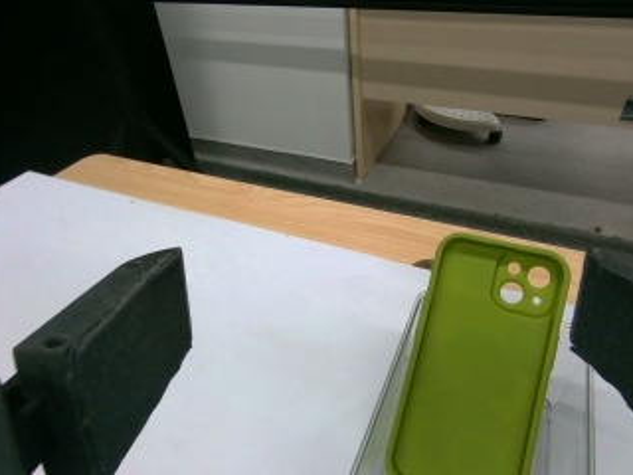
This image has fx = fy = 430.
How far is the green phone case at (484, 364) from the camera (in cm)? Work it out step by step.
Real size ≈ 7.3 cm
Edges: (415, 350), (546, 377)
Size in the image = √((546 − 415)² + (377 − 350)²) = 134 px
Distance = focal length × real size / size in the image = 430 × 7.3 / 134 = 23.4 cm
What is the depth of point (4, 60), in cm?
113.6
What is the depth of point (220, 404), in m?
0.298
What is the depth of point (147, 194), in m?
0.554
